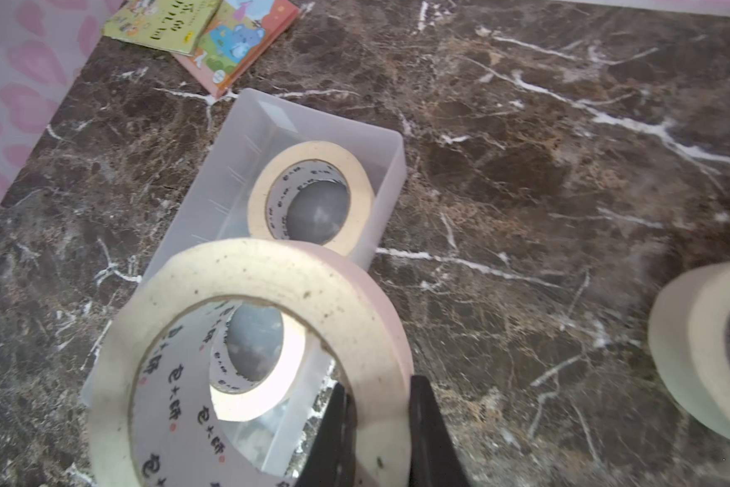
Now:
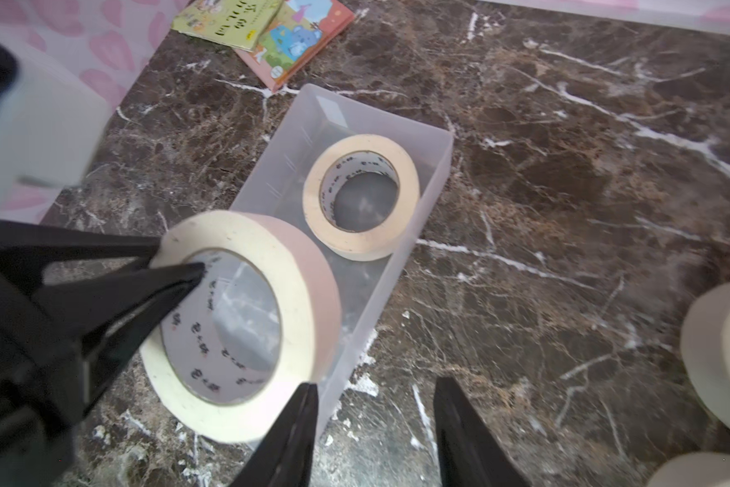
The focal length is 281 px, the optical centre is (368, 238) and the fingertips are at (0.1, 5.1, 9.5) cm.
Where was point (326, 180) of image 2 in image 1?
[273, 194]
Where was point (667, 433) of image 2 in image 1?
[640, 433]
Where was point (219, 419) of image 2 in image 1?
out of view
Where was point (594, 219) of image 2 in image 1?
[556, 213]
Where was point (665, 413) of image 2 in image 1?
[637, 412]
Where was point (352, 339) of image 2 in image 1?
[311, 363]
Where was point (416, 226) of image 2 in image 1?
[374, 235]
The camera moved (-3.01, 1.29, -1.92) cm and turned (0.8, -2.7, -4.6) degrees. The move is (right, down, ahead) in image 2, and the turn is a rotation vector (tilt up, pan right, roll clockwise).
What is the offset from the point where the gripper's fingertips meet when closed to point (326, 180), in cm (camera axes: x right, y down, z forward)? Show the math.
Same point in image 1: (273, 194)
Lens distortion: small
Without the rotation = (273, 194) rotated by (-0.8, 2.7, 4.6) degrees = (291, 192)
Parallax in x = 291 - 326 = -35 px
Pixels from centre = 291 - 368 = -77 px
Depth = (focal length * move right - pixels from centre * move ahead) / parallax = (281 * (-3.01) - (-77) * (-1.92)) / (-35) = (-845.81 - 147.84) / (-35) = -993.65 / (-35) = 28.4 cm
Right of the camera ≈ -4.2 cm
Down from the camera ≈ -5.5 cm
From the fingertips = (right, down, depth) - fingertips = (-4.2, -5.5, 28.4) - (0.1, 5.1, 9.5) = (-4.3, -10.6, 18.9) cm
Between the fingers? no
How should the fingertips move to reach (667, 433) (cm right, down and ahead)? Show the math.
Same point in image 1: (640, 433)
Lens distortion: small
Without the rotation = (640, 433) rotated by (-0.8, 2.7, 4.6) degrees = (652, 472)
Parallax in y = 472 - 433 = 39 px
Pixels from centre = 472 - 238 = 234 px
Depth = (focal length * move down - pixels from centre * move ahead) / parallax = (281 * 1.29 - 234 * (-1.92)) / 39 = (362.49 - (-449.28)) / 39 = 811.77 / 39 = 20.8 cm
Right of the camera ≈ 22.2 cm
Down from the camera ≈ 13.5 cm
From the fingertips = (right, down, depth) - fingertips = (22.2, 13.5, 20.8) - (0.1, 5.1, 9.5) = (22.1, 8.4, 11.3) cm
Between the fingers? no
